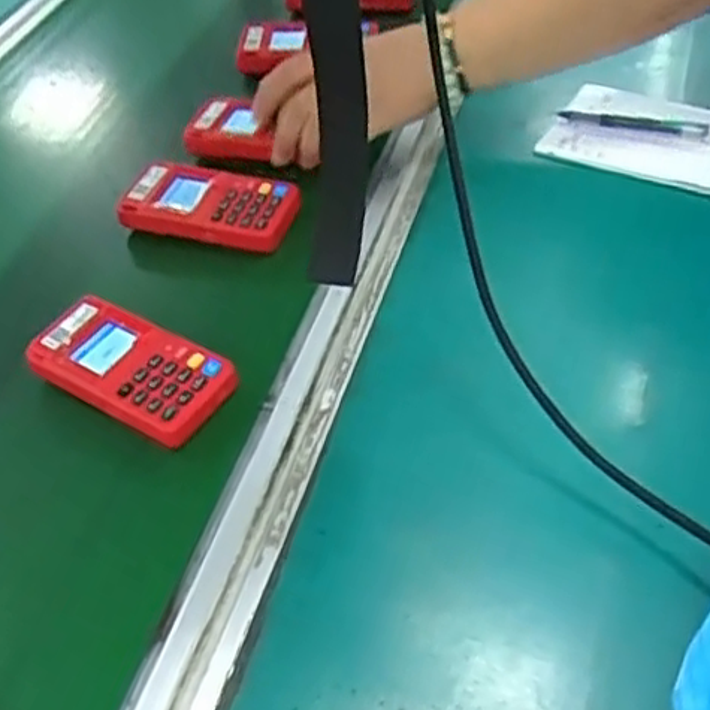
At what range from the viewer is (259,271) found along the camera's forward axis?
0.637 meters

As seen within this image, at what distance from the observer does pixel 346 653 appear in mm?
413

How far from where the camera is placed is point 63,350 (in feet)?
1.796

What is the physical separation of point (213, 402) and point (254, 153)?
0.252 meters

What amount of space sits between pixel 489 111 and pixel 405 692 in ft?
1.455

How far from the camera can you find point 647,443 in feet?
3.605

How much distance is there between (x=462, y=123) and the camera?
68.3 cm

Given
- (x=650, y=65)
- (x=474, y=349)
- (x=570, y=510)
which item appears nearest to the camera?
(x=570, y=510)

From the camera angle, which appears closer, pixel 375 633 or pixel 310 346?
pixel 375 633

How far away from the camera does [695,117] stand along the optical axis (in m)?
0.670

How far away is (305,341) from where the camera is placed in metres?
0.553

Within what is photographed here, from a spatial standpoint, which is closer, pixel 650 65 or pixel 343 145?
pixel 343 145

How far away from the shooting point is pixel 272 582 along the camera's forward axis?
443 mm

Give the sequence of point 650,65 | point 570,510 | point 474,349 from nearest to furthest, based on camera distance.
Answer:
point 570,510 → point 474,349 → point 650,65

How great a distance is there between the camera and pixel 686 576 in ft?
1.382

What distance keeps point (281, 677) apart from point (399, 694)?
54 millimetres

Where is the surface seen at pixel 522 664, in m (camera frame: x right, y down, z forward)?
(0.075, 0.138, 0.403)

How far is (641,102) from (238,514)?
1.474ft

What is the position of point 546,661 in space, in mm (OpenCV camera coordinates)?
(85, 137, 403)

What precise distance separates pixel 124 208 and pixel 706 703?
1.593ft

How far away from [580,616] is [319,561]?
128mm

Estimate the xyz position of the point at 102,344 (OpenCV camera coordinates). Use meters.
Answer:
(-0.153, -0.006, 0.548)

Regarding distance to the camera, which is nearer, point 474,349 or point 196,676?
point 196,676
